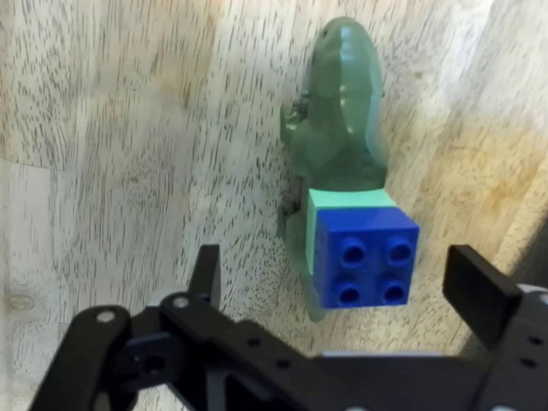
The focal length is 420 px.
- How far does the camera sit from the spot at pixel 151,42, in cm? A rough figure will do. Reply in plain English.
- Seen from the camera, the spot at pixel 151,42 lies at a depth of 19cm.
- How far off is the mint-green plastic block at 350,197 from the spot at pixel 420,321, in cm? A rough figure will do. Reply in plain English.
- The vector from the spot at pixel 420,321 to the mint-green plastic block at 350,197 has a length of 15cm.
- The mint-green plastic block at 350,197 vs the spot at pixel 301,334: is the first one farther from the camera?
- No
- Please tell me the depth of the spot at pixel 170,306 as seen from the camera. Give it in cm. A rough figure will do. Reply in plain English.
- Looking through the camera, the spot at pixel 170,306 is about 11cm away.
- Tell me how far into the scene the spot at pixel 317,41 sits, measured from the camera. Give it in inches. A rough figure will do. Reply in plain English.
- The camera sees the spot at pixel 317,41 at a depth of 7in.
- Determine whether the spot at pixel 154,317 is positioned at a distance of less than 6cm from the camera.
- No
